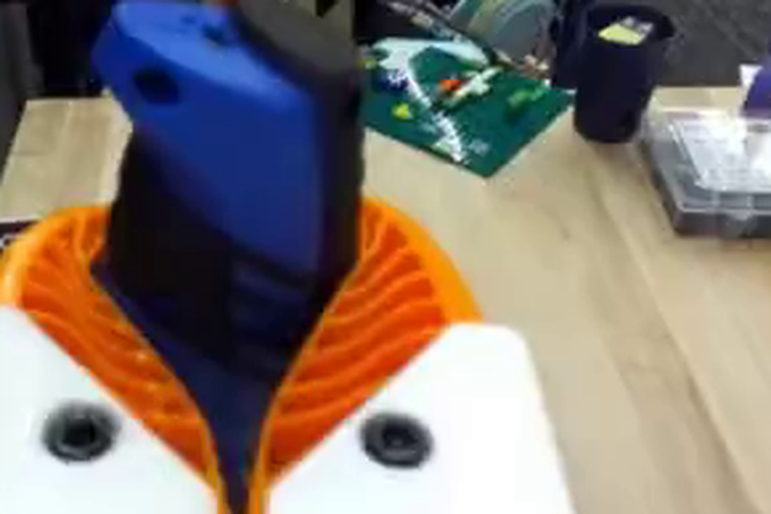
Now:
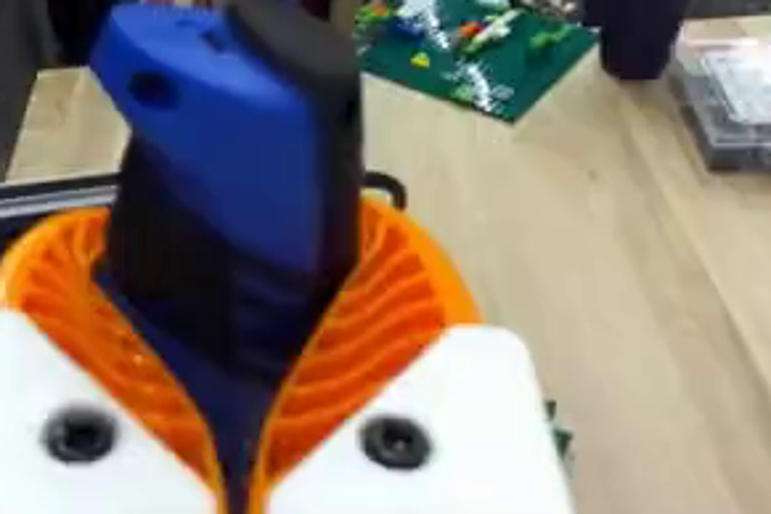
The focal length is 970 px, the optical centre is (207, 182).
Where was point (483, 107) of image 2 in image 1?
[461, 161]
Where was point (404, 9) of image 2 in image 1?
[387, 60]
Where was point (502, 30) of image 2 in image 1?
[481, 87]
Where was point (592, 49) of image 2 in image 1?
[566, 110]
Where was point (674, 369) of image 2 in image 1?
[636, 424]
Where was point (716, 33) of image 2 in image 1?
[685, 101]
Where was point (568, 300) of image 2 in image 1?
[537, 352]
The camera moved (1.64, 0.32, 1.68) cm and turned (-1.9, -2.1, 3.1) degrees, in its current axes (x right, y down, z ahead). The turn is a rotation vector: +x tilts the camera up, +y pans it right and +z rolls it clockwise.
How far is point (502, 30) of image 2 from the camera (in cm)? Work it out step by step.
Match in image 1: (481, 87)
Lens distortion: small
Without the rotation = (481, 87) rotated by (1.9, 2.1, -3.1) degrees = (514, 37)
Shift in x = 514 - 502 = 12 px
Pixels from centre = 514 - 207 = 307 px
Depth = (focal length * move right - pixels from centre * move ahead) / shift = (970 * 1.64 - 307 * 1.68) / 12 = (1590.8 - 515.76) / 12 = 1075.04 / 12 = 89.6 cm
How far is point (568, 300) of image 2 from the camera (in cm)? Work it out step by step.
Match in image 1: (537, 352)
Lens distortion: small
Without the rotation = (537, 352) rotated by (1.9, 2.1, -3.1) degrees = (583, 302)
Shift in x = 583 - 568 = 15 px
Pixels from centre = 583 - 207 = 376 px
Depth = (focal length * move right - pixels from centre * move ahead) / shift = (970 * 1.64 - 376 * 1.68) / 15 = (1590.8 - 631.68) / 15 = 959.12 / 15 = 63.9 cm
